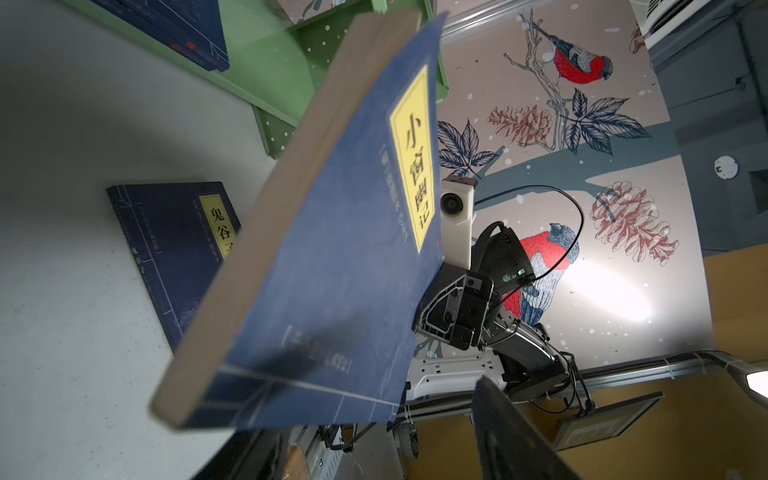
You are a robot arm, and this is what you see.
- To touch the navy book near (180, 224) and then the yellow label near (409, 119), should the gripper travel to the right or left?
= right
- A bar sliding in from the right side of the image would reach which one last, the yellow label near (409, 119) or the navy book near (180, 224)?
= the navy book
